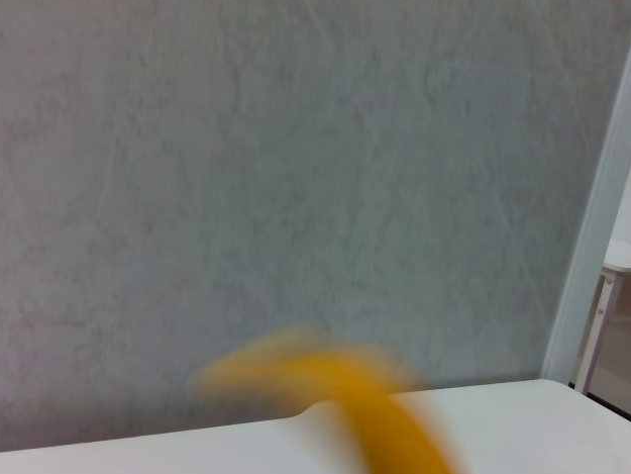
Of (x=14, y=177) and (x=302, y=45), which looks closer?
(x=14, y=177)

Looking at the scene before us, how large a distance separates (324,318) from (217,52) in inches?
11.63

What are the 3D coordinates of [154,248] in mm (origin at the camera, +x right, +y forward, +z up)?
(-143, 548, -10)

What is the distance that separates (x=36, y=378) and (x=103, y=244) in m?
0.129

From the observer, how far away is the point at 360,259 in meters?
0.664

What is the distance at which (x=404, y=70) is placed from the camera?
24.62 inches

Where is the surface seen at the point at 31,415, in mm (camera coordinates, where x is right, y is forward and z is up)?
(-246, 537, -156)

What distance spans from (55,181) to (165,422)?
0.847 feet

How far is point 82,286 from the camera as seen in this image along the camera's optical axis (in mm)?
527

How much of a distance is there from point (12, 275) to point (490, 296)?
54.6 centimetres

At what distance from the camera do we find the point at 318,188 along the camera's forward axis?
0.615 metres

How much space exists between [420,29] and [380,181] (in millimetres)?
156

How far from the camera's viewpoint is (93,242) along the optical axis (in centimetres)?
52.1

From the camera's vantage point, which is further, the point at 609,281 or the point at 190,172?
the point at 609,281

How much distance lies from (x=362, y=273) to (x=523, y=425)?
0.257 m

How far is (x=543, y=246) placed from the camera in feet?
2.636

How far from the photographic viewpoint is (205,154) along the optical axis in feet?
1.799

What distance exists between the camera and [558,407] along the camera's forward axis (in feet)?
2.542

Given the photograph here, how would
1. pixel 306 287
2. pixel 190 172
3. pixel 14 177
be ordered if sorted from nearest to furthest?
pixel 14 177
pixel 190 172
pixel 306 287

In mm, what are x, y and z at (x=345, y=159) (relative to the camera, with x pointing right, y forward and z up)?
(31, 621, 79)

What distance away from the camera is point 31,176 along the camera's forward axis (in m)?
0.485

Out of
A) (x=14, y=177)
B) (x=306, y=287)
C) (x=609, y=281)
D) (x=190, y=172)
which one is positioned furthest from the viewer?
(x=609, y=281)
